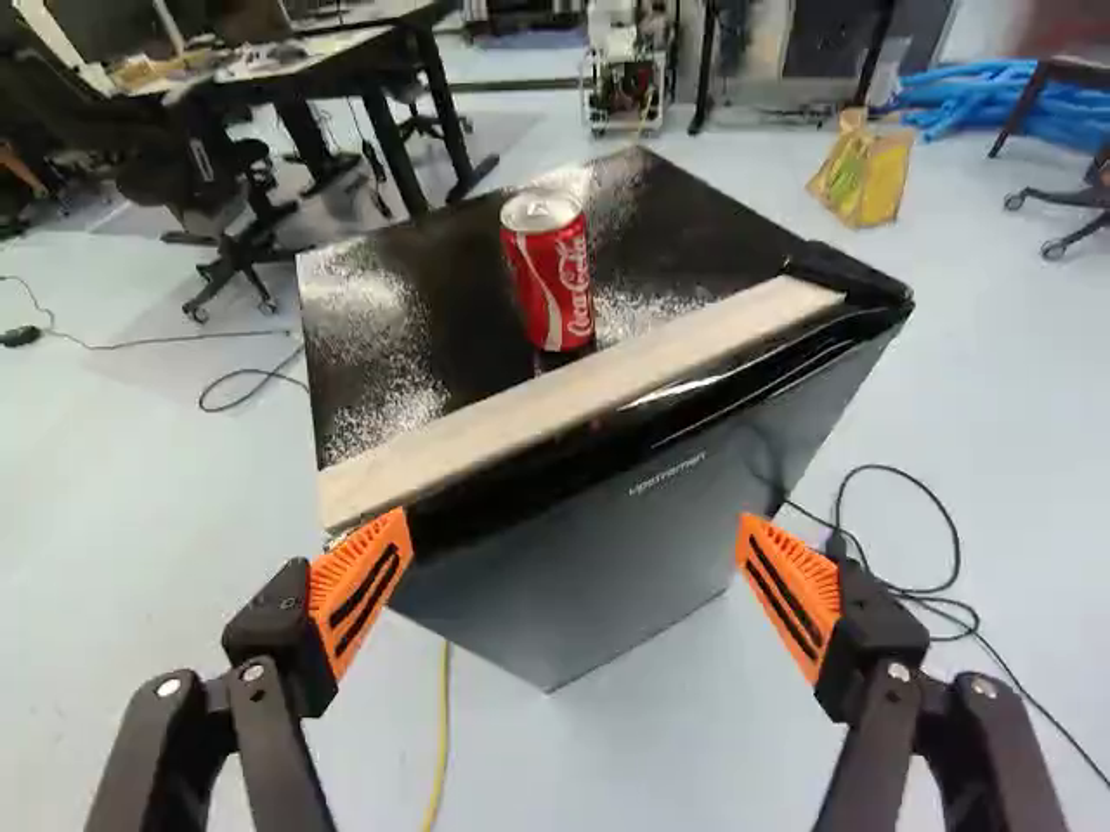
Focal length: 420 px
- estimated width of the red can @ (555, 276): 5.5cm
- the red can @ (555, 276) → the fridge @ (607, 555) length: 26.7cm
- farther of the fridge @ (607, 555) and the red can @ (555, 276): the fridge
